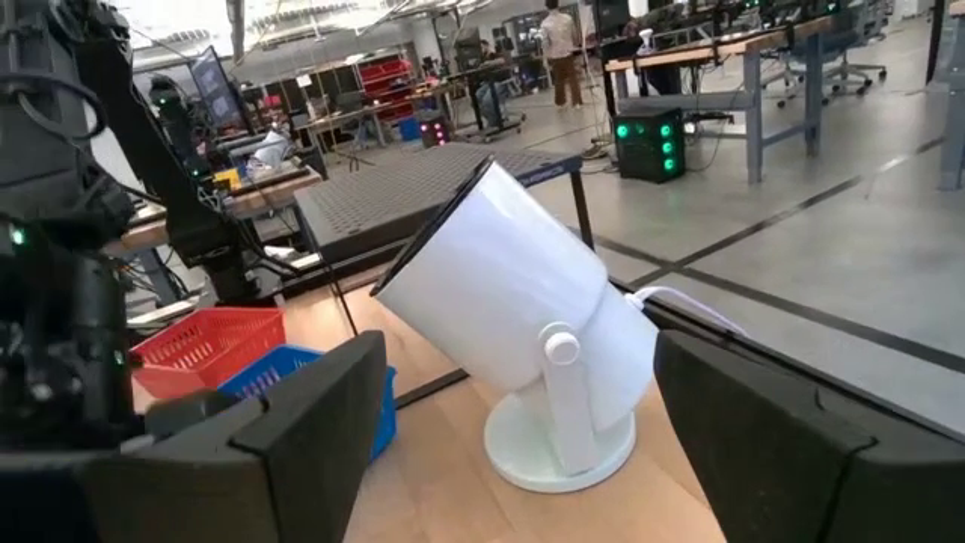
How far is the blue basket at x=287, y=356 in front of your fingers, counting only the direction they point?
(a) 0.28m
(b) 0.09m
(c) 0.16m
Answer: a
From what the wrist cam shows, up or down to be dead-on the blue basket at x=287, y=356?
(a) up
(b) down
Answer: b
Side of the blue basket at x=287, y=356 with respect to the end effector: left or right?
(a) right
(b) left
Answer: b
